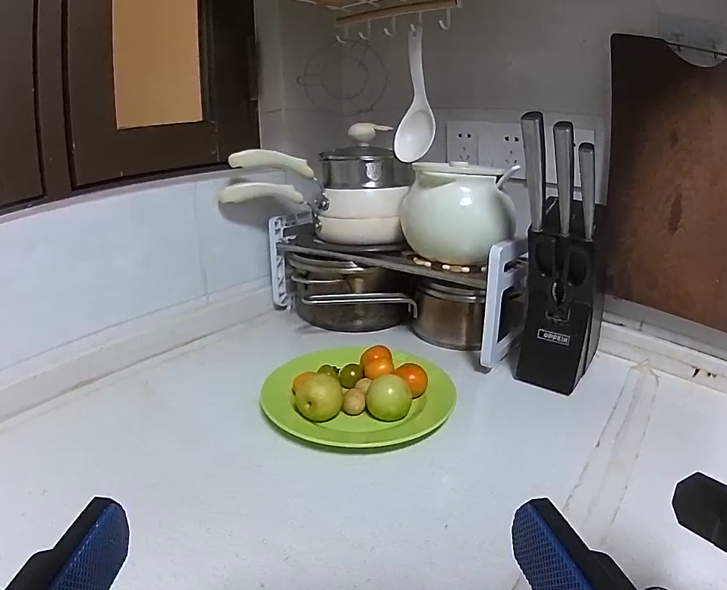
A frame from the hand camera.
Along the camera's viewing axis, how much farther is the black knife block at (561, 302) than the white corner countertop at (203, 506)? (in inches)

I'd say 6.9 inches.

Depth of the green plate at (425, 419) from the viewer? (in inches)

Somewhere near 18.3 inches.

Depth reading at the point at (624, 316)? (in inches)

25.5 inches or so.

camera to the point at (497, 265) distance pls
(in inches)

Looks like 21.1 inches.

